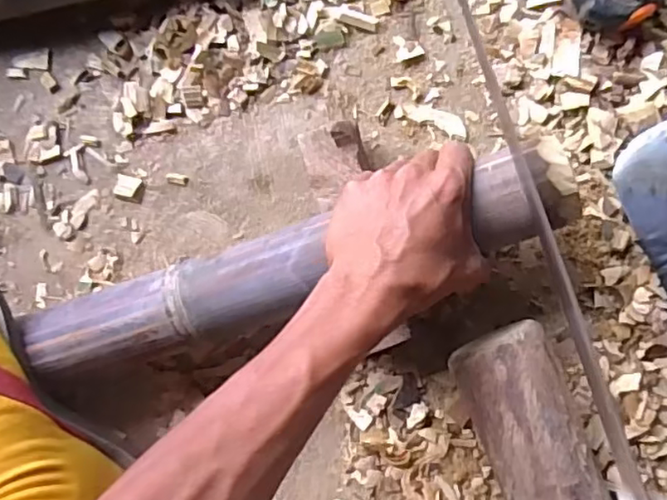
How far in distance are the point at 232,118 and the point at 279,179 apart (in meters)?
0.06

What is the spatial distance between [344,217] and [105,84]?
0.839ft

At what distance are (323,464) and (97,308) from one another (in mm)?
194

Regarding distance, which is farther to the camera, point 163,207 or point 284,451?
point 163,207

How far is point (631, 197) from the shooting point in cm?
43.2

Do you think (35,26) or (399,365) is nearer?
(399,365)

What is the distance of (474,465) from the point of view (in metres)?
0.44

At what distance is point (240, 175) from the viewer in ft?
1.59

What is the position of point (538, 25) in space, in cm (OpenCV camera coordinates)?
(15.1, -16.5, 45.5)

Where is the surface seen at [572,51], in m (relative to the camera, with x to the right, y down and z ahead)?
(0.171, -0.142, 0.443)

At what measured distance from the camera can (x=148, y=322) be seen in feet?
1.35

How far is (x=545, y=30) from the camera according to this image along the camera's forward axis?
45.3 cm

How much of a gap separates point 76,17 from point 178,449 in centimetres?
37.8

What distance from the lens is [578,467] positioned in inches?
14.52

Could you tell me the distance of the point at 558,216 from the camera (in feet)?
1.22

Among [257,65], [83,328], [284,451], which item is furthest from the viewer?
[257,65]

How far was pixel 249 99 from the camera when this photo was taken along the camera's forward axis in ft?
1.59

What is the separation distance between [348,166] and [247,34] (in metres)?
0.14

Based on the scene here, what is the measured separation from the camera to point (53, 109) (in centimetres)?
50.6

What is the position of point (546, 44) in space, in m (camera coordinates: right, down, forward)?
(0.155, -0.150, 0.450)

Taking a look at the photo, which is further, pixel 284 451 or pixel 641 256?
pixel 641 256

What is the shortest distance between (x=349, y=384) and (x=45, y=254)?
262 mm

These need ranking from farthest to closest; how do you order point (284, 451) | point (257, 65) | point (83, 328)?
point (257, 65) → point (83, 328) → point (284, 451)
